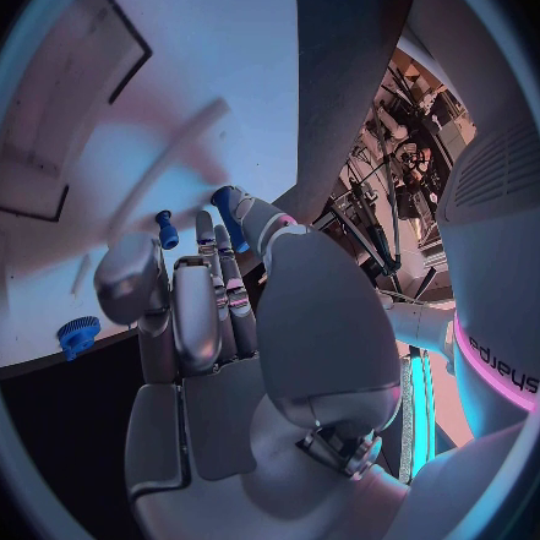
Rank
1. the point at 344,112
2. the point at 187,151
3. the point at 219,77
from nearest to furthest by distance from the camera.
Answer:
the point at 219,77
the point at 187,151
the point at 344,112

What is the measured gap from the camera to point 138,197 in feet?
0.260

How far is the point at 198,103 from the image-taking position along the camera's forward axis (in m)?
0.061

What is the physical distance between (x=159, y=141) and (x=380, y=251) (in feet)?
2.490

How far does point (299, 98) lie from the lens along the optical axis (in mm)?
97

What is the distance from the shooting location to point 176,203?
0.347ft

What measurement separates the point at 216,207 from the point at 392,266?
721mm

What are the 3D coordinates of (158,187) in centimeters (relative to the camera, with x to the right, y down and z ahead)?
(-6.9, -4.0, 8.4)

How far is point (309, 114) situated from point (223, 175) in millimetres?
88

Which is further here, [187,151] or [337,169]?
[337,169]

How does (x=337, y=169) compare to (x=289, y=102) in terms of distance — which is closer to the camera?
(x=289, y=102)

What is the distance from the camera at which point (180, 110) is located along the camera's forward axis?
0.058m

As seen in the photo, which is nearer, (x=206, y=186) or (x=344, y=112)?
(x=206, y=186)

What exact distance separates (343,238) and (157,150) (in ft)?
5.126

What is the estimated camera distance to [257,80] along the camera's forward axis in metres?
0.069

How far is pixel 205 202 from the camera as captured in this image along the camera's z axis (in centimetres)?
12.8

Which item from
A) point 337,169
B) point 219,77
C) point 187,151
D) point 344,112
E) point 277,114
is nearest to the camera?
point 219,77

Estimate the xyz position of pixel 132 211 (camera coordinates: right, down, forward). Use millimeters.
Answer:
(-89, -30, 83)

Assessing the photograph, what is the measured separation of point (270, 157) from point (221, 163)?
0.055m

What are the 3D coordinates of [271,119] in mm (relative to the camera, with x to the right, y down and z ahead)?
(1, -88, 101)

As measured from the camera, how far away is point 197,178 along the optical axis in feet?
0.332

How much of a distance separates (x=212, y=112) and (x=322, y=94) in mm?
97

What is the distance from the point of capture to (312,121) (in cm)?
13.0
